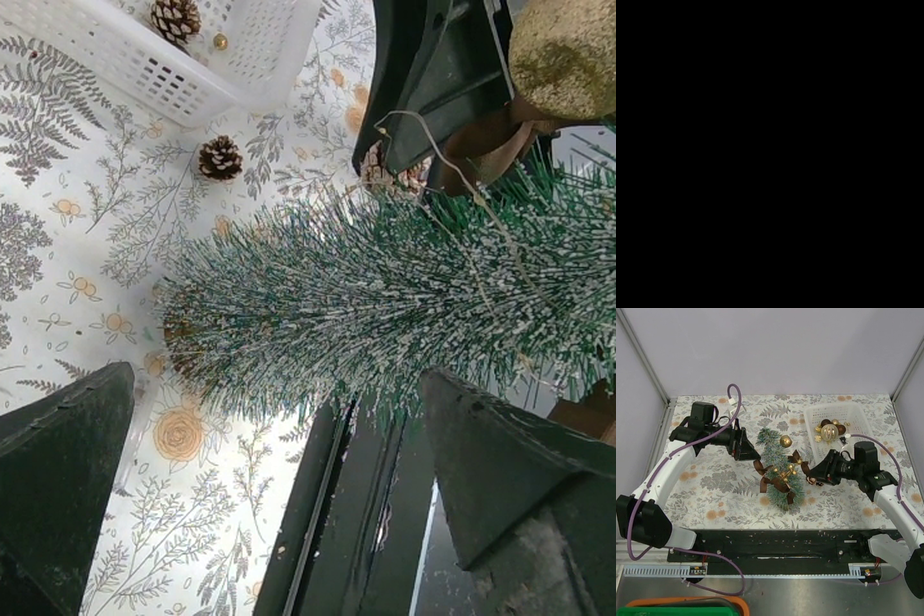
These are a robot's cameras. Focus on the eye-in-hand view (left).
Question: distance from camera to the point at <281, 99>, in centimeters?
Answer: 37.4 cm

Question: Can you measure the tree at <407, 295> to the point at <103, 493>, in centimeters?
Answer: 12.4 cm

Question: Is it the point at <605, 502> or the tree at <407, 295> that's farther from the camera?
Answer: The tree at <407, 295>

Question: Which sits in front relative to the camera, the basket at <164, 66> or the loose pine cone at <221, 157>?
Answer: The basket

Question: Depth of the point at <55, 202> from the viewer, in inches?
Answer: 14.2 in

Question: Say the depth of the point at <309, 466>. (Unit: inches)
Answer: 17.5 in

